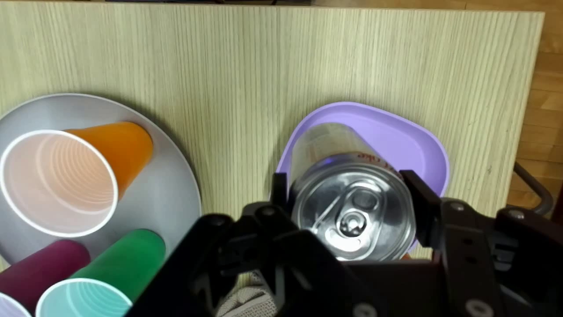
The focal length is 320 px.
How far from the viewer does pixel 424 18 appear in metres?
0.340

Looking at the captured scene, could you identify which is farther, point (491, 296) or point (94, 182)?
point (94, 182)

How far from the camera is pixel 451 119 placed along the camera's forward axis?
1.211 feet

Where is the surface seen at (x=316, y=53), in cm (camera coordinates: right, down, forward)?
(3.5, -11.4, 35.0)

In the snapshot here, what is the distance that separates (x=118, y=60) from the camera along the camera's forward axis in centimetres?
35.2

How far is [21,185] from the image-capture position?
27.0cm

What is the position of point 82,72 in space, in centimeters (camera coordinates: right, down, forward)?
(-22.2, -9.5, 35.5)

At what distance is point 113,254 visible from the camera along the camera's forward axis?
0.333 meters

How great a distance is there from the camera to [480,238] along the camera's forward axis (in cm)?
9.9

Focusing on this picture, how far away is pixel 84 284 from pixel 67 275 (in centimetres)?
3.7

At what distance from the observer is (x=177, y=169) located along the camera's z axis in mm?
380

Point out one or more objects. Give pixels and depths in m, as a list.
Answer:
- purple tray (396, 141): 0.376 m

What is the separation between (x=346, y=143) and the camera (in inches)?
6.38

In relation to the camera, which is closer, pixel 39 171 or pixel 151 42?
pixel 39 171

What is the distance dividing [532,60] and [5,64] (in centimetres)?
57.4

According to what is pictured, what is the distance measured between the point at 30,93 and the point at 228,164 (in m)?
0.232

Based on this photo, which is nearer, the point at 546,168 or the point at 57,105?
the point at 57,105

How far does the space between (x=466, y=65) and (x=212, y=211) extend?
1.104 feet
